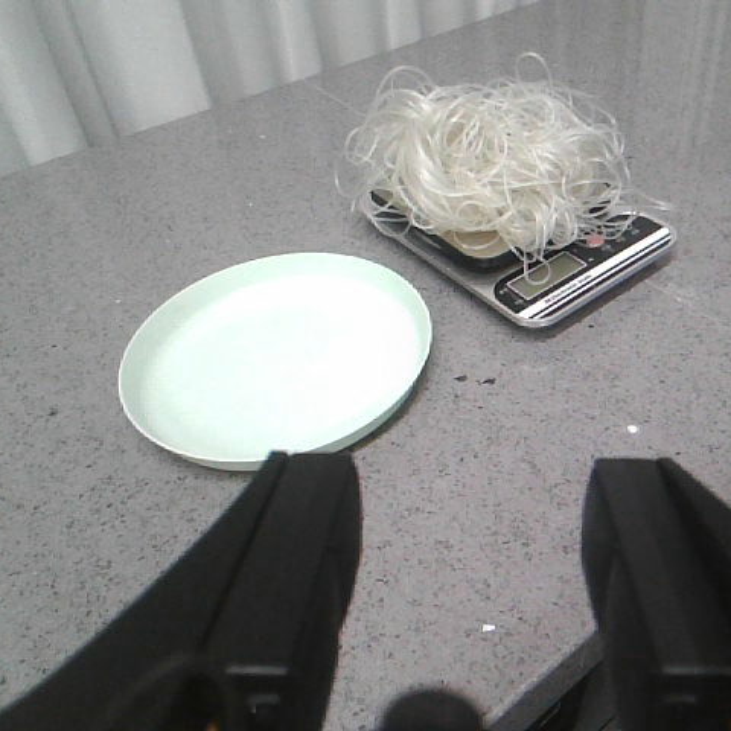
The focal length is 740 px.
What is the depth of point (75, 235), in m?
0.591
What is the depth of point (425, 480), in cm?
39.0
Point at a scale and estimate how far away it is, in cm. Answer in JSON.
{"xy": [538, 296], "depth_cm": 46.9}
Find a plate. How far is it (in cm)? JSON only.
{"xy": [290, 351], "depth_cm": 46.4}
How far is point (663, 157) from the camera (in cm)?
64.2
